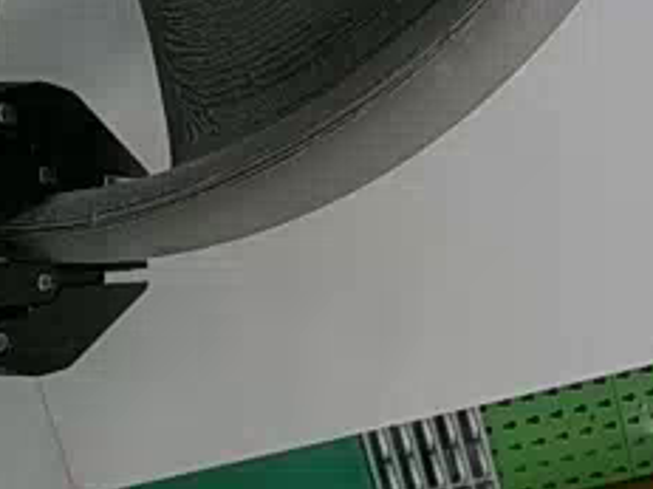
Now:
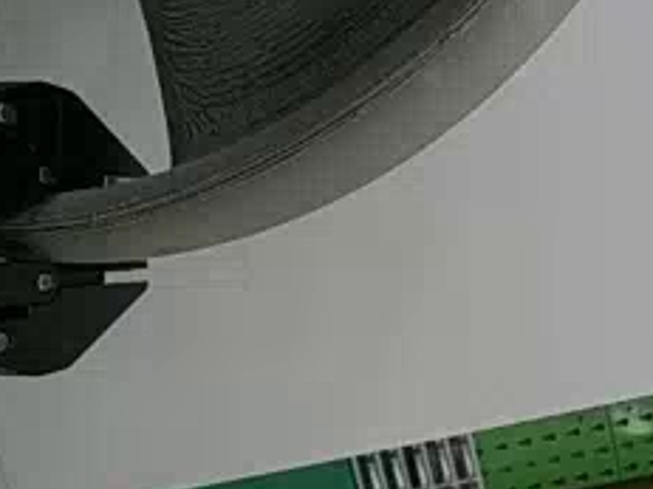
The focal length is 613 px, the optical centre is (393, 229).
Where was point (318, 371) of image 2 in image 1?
[335, 354]
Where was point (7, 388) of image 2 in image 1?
[62, 377]
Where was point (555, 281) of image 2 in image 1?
[541, 267]
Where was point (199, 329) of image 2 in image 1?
[229, 319]
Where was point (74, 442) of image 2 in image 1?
[122, 423]
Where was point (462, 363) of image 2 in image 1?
[461, 342]
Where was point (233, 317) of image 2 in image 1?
[259, 308]
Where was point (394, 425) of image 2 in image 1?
[403, 400]
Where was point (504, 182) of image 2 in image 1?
[493, 181]
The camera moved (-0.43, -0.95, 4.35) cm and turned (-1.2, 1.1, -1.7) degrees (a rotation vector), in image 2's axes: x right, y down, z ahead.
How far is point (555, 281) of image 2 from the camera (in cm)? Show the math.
Same point in image 1: (541, 267)
Lens distortion: small
Without the rotation = (541, 267) rotated by (1.2, -1.1, 1.7) degrees = (527, 258)
Shift in x = 527 - 555 = -28 px
Pixels from centre = 527 - 393 = 134 px
Depth = (focal length * move right - pixels from centre * move ahead) / shift = (613 * (-0.43) - 134 * 4.35) / (-28) = (-263.59 - 582.9) / (-28) = -846.49 / (-28) = 30.2 cm
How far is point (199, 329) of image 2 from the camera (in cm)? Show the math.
Same point in image 1: (229, 319)
Lens distortion: small
Without the rotation = (229, 319) rotated by (1.2, -1.1, 1.7) degrees = (214, 301)
Shift in y = 301 - 329 = -28 px
Pixels from centre = 301 - 229 = 72 px
Depth = (focal length * move down - pixels from centre * move ahead) / shift = (613 * (-0.95) - 72 * 4.35) / (-28) = (-582.35 - 313.2) / (-28) = -895.55 / (-28) = 32.0 cm
